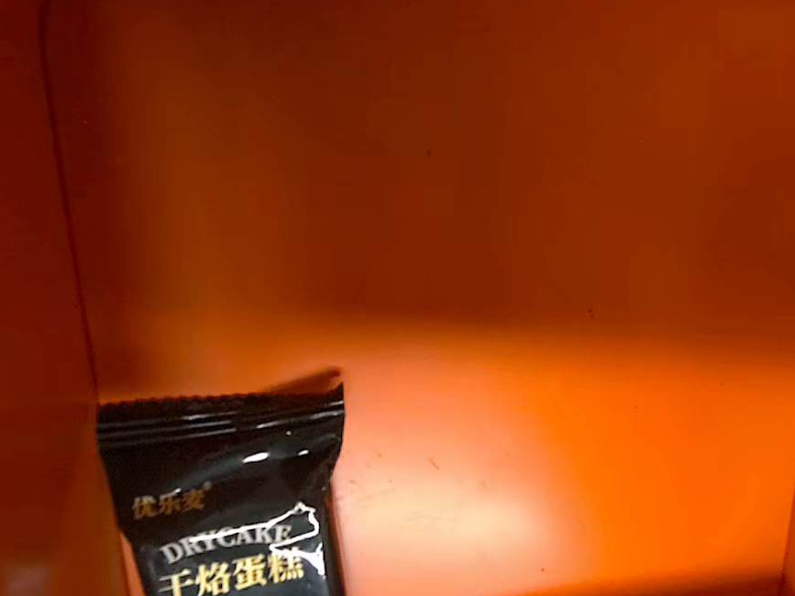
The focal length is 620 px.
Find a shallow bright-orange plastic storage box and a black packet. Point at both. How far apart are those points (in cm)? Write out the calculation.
Shallow bright-orange plastic storage box: at (603, 119), depth ≈ 14.4 cm
Black packet: at (218, 467), depth ≈ 13.6 cm
Offset across the image ≈ 11.4 cm
Depth offset = 14.4 − 13.6 = 0.8 cm
Straight-line distance = √(offset across the image² + depth offset²) = √(11.4² + 0.8²) = 11.4 cm
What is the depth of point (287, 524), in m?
0.137
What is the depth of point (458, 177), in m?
0.141
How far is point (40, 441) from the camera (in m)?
0.106
